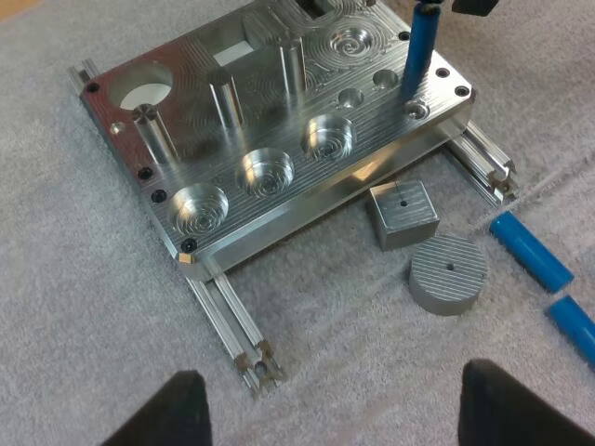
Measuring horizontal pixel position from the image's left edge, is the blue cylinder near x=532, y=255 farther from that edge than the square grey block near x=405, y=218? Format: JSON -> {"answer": "yes"}
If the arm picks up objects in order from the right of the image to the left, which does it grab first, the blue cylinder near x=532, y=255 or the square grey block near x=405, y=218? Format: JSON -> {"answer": "the blue cylinder"}
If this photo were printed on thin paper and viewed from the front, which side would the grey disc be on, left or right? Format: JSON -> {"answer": "right"}
